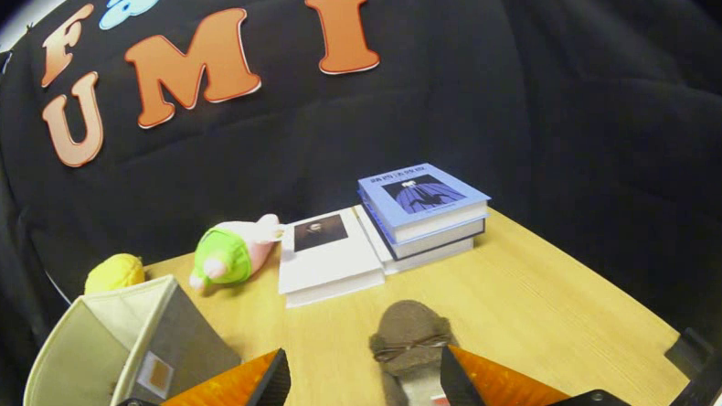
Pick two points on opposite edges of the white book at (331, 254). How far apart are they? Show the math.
Actual span ≈ 15.9 cm
Edge pixels: (280, 268), (371, 244)
Span in pixels = √((371 - 280)² + (268 - 244)²) = 94 px
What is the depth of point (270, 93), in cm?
65.8
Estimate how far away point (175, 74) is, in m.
0.56
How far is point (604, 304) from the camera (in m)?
0.28
